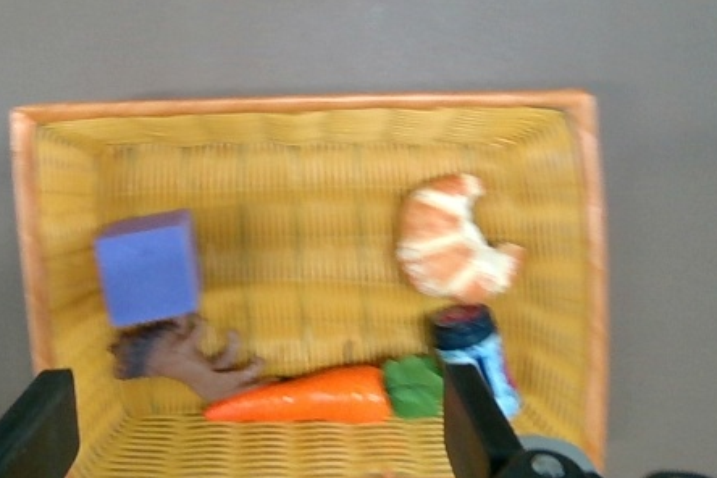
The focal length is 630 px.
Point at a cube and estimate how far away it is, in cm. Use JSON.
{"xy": [147, 262], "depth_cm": 42.8}
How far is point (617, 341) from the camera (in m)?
0.511
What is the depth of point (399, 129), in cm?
46.1
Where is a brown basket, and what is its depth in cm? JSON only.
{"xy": [291, 184], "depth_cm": 49.0}
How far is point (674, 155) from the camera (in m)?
0.500
